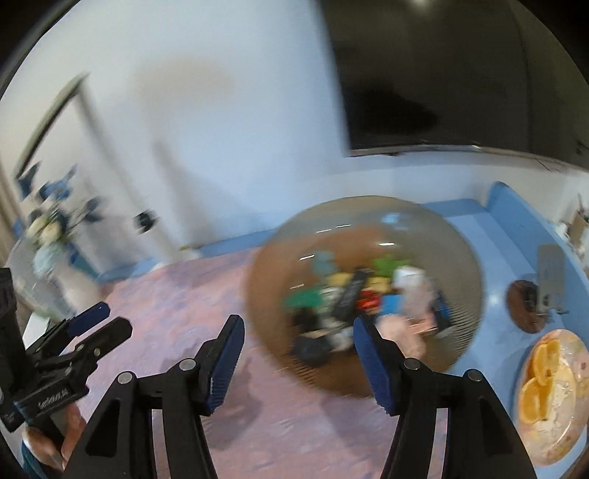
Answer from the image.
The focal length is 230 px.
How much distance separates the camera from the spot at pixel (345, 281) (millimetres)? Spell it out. Two hundred ninety-eight millimetres.
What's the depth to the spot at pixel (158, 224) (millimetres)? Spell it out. Three hundred fifty millimetres.
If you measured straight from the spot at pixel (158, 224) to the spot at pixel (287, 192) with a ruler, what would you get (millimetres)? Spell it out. Two hundred forty-six millimetres.
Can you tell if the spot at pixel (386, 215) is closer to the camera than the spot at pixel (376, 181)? Yes.
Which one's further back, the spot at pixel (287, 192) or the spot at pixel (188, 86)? The spot at pixel (287, 192).
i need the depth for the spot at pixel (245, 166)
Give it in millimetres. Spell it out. Three hundred sixty-five millimetres.
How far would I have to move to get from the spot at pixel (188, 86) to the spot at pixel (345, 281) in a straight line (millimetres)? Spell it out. Three hundred eighty-nine millimetres.
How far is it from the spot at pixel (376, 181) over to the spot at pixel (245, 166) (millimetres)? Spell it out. Two hundred forty millimetres.
